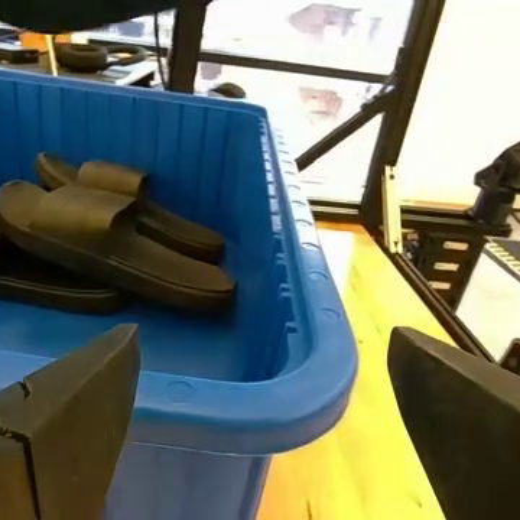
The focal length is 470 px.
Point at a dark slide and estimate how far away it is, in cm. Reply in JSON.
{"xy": [195, 240], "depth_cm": 56.3}
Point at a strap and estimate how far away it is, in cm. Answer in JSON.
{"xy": [111, 178], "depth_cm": 54.9}
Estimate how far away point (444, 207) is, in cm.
92.6
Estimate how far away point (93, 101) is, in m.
0.55
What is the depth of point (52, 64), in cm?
99.1
